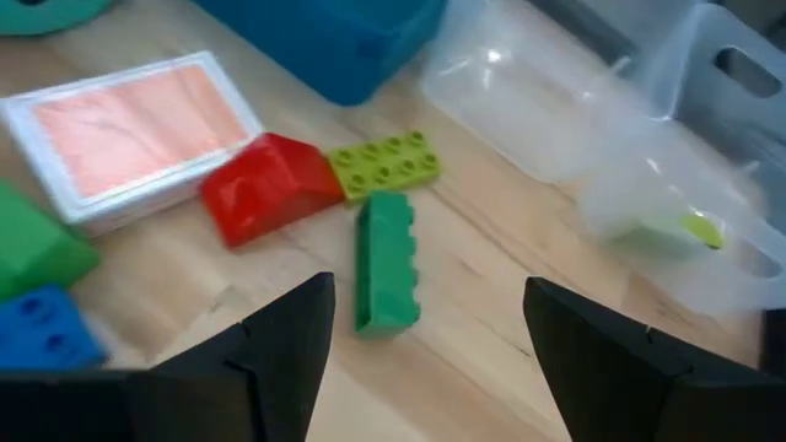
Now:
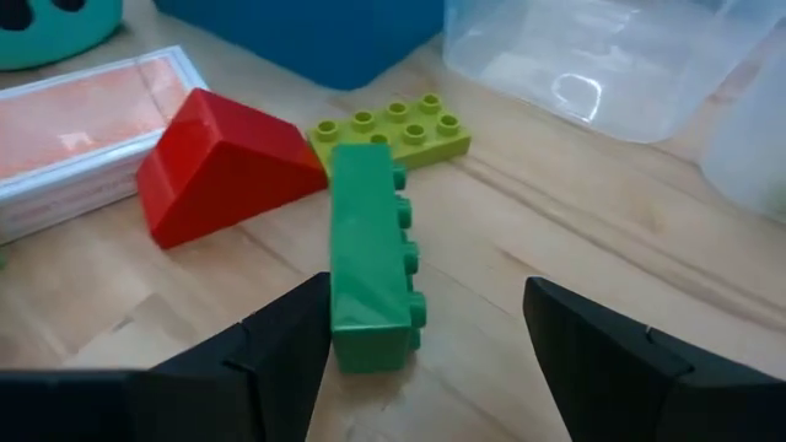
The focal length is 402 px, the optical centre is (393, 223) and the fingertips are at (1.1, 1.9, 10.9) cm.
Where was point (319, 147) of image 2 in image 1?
[340, 172]
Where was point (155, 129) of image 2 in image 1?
[215, 149]
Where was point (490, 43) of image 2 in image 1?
[461, 84]
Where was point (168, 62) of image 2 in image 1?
[203, 71]
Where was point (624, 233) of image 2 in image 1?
[527, 250]
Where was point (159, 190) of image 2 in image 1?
[232, 208]
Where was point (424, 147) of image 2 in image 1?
[412, 177]
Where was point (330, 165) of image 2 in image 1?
[350, 189]
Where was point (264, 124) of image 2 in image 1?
[311, 160]
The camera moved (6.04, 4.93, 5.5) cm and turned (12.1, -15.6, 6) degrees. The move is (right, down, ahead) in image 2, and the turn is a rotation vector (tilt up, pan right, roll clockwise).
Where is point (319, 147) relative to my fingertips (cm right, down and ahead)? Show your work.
In image 1: (340, 172)
Lens distortion: small
Without the rotation = (340, 172) rotated by (-12.1, 15.6, -6) degrees = (450, 258)
Disparity in x = 450 - 319 = 131 px
Pixels from centre = 450 - 393 = 57 px
Depth = (focal length × move right - pixels from centre × move ahead) / disparity = (402 × 6.04 - 57 × 5.5) / 131 = (2428.08 - 313.5) / 131 = 2114.58 / 131 = 16.1 cm
Right of the camera = (x - centre x) × depth / focal length = (319 - 393) × 16.1 / 402 = -3.0 cm
Down from the camera = (y - centre y) × depth / focal length = (147 - 223) × 16.1 / 402 = -3.0 cm
Offset = (right, down, depth) - fingertips = (-3.0, -3.0, 16.1) - (1.1, 1.9, 10.9) = (-4.1, -4.9, 5.2) cm
Would closing now pinch that exact spot? no
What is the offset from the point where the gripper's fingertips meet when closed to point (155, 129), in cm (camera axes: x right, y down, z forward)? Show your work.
In image 1: (215, 149)
Lens distortion: small
Without the rotation = (215, 149) rotated by (-12.1, 15.6, -6) degrees = (334, 249)
Disparity in x = 334 - 155 = 179 px
Pixels from centre = 334 - 393 = -59 px
Depth = (focal length × move right - pixels from centre × move ahead) / disparity = (402 × 6.04 - (-59) × 5.5) / 179 = (2428.08 - (-324.5)) / 179 = 2752.58 / 179 = 15.4 cm
Right of the camera = (x - centre x) × depth / focal length = (155 - 393) × 15.4 / 402 = -9.1 cm
Down from the camera = (y - centre y) × depth / focal length = (129 - 223) × 15.4 / 402 = -3.6 cm
Offset = (right, down, depth) - fingertips = (-9.1, -3.6, 15.4) - (1.1, 1.9, 10.9) = (-10.2, -5.5, 4.5) cm
Would closing now pinch that exact spot? no
